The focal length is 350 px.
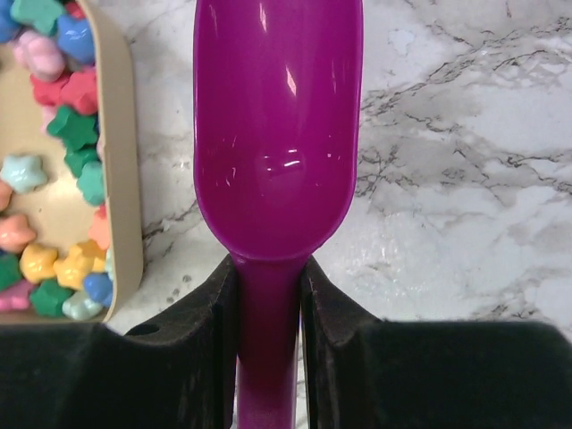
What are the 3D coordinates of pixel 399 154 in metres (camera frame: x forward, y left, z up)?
(0.211, -0.067, 0.038)

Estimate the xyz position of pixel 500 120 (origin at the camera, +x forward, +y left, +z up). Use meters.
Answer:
(0.207, -0.126, 0.058)

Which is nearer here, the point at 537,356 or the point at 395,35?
the point at 537,356

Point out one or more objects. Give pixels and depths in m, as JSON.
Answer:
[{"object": "purple scoop", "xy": [277, 134], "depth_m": 0.125}]

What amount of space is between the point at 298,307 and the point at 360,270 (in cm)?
10.4

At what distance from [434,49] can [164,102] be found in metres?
0.160

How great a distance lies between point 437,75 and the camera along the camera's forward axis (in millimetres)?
203

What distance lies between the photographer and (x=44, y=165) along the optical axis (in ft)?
0.679

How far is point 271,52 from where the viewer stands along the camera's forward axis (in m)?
0.119

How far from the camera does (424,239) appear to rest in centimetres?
22.1

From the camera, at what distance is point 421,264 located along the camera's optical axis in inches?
8.80

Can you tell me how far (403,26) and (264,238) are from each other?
15.7 centimetres

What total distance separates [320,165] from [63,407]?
0.108m

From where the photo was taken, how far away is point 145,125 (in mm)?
209

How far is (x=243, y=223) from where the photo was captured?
0.125 m

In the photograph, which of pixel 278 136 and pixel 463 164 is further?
pixel 463 164

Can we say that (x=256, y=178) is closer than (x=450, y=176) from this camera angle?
Yes

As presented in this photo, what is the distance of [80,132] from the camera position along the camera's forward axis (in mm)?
181
